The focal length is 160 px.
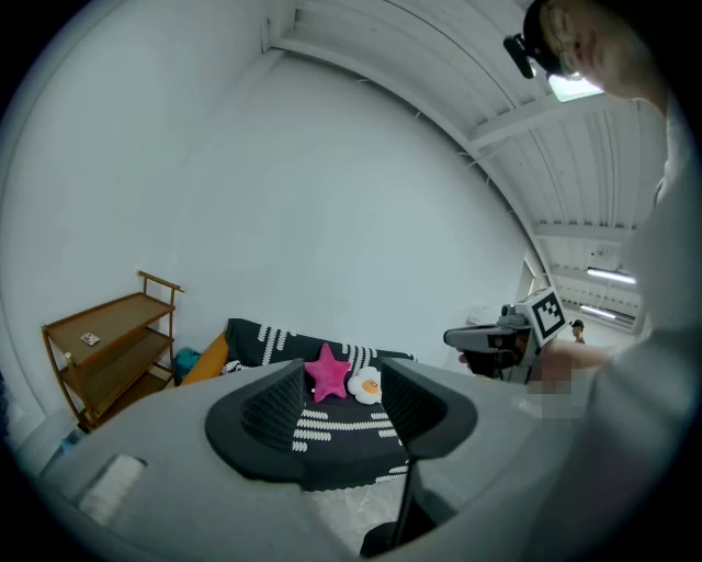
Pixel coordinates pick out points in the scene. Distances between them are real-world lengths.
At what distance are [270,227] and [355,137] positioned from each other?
94.0cm

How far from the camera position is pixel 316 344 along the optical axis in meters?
1.125

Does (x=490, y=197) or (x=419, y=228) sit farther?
(x=490, y=197)

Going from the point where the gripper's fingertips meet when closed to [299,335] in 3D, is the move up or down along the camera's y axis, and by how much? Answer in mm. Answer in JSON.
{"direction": "down", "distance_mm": 343}

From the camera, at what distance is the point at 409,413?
76 millimetres

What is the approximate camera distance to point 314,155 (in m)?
0.979

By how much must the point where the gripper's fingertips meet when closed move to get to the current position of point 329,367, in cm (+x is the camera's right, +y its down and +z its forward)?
(-14.2, 52.3, 89.6)

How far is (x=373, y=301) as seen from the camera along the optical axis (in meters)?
1.261

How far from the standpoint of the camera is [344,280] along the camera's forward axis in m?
1.173

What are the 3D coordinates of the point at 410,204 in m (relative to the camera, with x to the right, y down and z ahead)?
(0.503, -0.620, 1.262)

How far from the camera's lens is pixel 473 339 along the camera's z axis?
0.228 metres

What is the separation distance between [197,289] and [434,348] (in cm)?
211.4

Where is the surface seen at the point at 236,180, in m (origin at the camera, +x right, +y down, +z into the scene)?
(-0.729, -0.634, 0.846)

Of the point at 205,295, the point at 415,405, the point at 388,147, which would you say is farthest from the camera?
the point at 388,147

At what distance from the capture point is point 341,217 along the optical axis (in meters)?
1.107

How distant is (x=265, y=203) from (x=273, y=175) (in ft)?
0.661

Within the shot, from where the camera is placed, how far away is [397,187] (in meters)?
1.206

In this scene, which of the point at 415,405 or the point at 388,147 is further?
the point at 388,147

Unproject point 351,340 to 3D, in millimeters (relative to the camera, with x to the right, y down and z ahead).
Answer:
(11, 481, 1246)

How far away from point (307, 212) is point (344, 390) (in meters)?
1.234

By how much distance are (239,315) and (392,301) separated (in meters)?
1.133

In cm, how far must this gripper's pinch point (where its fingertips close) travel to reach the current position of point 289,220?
107.2

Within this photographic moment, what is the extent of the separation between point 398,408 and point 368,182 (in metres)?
1.318

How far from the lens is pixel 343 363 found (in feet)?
3.660

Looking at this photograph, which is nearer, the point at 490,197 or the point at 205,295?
the point at 205,295

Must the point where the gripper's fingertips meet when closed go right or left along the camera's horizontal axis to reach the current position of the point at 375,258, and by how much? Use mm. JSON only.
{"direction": "right", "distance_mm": 183}

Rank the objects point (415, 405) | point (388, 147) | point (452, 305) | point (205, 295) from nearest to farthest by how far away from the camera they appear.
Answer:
point (415, 405)
point (205, 295)
point (388, 147)
point (452, 305)
